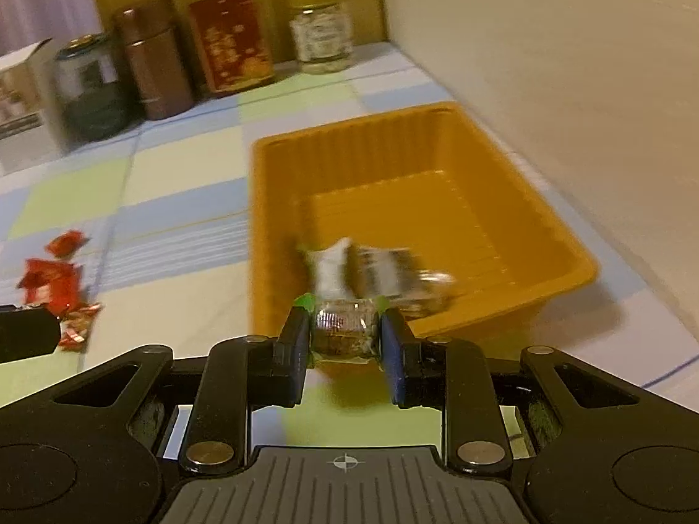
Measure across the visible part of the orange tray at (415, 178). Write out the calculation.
True span ≈ 21.9 cm
Opposite edges: (250, 235), (551, 209)
Span in pixels = √((551 - 250)² + (235 - 209)²) = 302 px
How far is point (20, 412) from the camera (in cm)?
5.6
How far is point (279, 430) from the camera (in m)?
0.275
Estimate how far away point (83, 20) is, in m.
1.375
